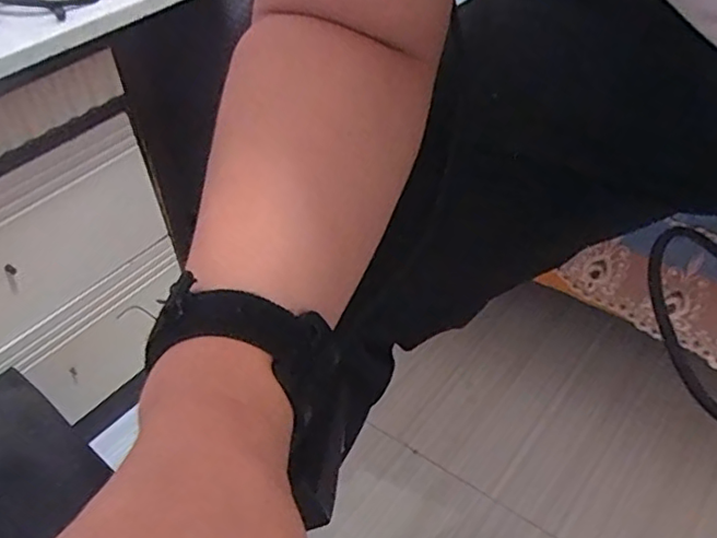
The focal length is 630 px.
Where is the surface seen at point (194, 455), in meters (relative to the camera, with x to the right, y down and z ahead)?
(-0.047, 0.054, 0.175)

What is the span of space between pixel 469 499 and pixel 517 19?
0.544m

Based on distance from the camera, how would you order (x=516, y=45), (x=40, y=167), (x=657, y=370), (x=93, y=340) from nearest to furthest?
(x=516, y=45) < (x=40, y=167) < (x=93, y=340) < (x=657, y=370)

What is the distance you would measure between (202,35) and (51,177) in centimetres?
22.7

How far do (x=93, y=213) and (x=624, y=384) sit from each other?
71.5 centimetres

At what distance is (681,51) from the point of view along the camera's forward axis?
388mm

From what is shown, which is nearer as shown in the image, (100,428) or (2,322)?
(2,322)

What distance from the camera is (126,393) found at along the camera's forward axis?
2.663ft

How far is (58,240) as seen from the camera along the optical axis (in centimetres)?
65.1

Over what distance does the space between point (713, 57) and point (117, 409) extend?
0.742 metres

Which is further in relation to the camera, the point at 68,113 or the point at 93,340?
the point at 93,340

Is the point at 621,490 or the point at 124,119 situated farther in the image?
the point at 621,490

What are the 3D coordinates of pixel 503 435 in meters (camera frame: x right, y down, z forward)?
(0.191, 0.223, 0.812)

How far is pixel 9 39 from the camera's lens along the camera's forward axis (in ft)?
1.744

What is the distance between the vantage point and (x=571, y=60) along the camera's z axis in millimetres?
409

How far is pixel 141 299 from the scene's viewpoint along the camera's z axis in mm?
774

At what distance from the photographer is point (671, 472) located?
75.8 centimetres

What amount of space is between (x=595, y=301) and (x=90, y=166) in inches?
21.89

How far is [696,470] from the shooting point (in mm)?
754

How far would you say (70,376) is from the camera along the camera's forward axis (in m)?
0.728

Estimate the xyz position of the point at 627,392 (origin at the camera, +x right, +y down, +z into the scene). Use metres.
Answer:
(0.372, 0.173, 0.856)

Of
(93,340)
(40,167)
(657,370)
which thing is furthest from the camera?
(657,370)

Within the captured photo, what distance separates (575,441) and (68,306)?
0.641 meters
